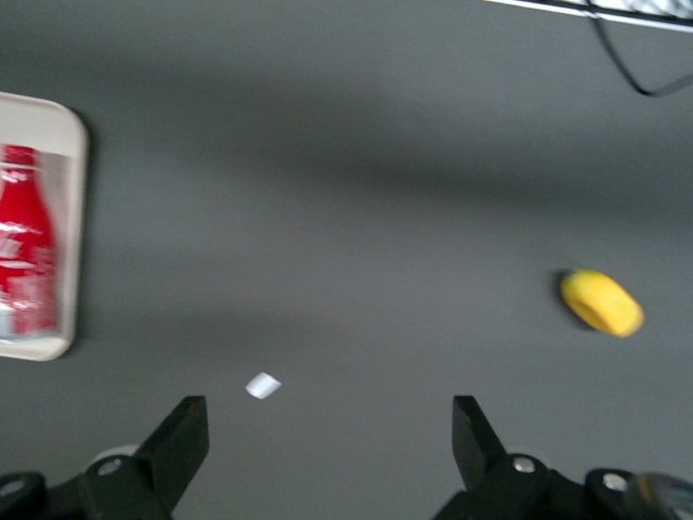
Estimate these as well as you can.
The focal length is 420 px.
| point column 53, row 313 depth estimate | 43 centimetres |
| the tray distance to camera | 42 centimetres |
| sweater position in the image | no sweater visible |
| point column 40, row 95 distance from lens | 41 centimetres |
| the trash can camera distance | can't see any trash can |
